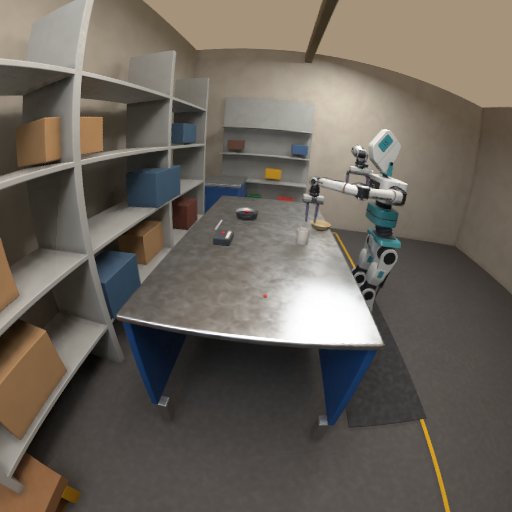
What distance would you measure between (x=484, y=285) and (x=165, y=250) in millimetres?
4633

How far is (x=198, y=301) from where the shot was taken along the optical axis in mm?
966

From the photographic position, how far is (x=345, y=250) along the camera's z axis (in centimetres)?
367.5

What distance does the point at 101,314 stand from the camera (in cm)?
135.2

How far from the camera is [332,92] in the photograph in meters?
3.548

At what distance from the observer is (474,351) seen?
1.721 meters

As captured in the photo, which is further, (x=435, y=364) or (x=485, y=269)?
(x=485, y=269)

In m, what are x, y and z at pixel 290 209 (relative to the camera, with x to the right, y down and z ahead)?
(0.316, -0.426, 2.290)

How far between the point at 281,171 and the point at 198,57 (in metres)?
2.598

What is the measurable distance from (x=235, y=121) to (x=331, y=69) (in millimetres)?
1914

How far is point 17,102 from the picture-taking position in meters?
0.831

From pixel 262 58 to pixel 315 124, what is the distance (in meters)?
1.489

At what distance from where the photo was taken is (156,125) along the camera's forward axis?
1.948 meters

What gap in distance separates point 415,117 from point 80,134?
4939 millimetres

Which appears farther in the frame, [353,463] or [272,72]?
[272,72]

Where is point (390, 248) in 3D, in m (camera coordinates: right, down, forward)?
(0.974, -0.054, 1.668)

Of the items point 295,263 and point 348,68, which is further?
point 348,68

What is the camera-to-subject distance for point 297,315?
0.931 meters

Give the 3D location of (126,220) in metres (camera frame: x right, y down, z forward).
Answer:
(-0.945, -0.259, 1.682)

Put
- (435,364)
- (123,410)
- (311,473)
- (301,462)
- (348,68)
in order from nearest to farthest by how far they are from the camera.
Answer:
1. (311,473)
2. (301,462)
3. (123,410)
4. (435,364)
5. (348,68)

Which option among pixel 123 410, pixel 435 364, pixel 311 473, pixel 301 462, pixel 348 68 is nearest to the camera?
pixel 311 473

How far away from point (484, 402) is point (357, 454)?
1.249 m

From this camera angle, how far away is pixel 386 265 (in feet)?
5.539
